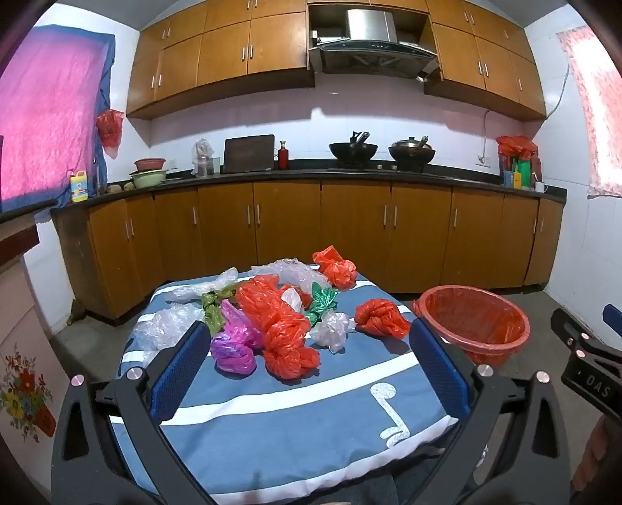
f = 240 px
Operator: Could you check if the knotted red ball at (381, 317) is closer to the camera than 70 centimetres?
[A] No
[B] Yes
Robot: [B] Yes
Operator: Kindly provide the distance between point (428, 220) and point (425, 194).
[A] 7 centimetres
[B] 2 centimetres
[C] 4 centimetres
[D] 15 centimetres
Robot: [D] 15 centimetres
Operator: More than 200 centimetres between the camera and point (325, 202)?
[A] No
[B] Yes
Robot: [A] No
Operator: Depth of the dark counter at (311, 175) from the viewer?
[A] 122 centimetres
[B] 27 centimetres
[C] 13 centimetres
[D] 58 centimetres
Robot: [A] 122 centimetres
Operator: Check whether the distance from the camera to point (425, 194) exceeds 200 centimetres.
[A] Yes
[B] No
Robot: [B] No
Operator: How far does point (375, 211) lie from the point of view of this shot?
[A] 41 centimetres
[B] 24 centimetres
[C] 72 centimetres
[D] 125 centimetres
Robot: [D] 125 centimetres
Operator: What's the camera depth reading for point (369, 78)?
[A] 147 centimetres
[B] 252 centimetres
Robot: [A] 147 centimetres
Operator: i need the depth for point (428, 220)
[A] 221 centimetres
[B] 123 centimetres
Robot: [B] 123 centimetres
